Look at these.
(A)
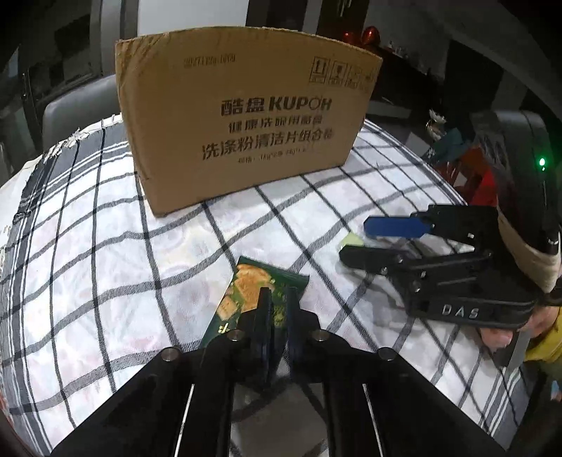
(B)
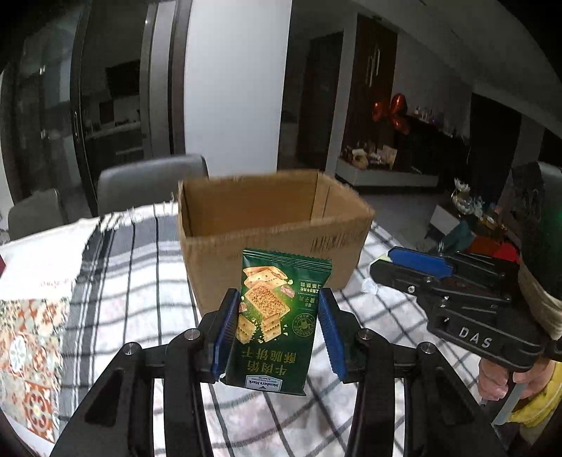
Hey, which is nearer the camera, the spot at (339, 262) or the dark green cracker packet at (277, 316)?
The dark green cracker packet at (277, 316) is closer to the camera.

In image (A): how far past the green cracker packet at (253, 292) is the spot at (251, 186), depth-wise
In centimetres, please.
Depth difference is 7.5 centimetres.

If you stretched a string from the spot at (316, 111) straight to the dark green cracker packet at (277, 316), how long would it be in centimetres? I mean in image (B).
~319.1 centimetres

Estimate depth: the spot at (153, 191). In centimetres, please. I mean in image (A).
Looks like 14.7 centimetres.

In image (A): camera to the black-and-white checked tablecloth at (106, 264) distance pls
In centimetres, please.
It's roughly 13.8 centimetres from the lens.

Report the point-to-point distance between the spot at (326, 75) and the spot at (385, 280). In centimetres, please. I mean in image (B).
roughly 305.2 centimetres

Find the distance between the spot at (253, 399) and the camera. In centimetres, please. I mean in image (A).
About 10.3 centimetres.

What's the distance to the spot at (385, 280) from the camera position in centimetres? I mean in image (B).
Somewhere near 14.2 centimetres.

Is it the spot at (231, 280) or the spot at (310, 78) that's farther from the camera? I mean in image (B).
I think the spot at (310, 78).

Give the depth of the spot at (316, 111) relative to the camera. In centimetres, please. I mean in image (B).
The depth is 264.8 centimetres.

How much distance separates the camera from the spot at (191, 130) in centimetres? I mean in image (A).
The depth is 12.8 centimetres.

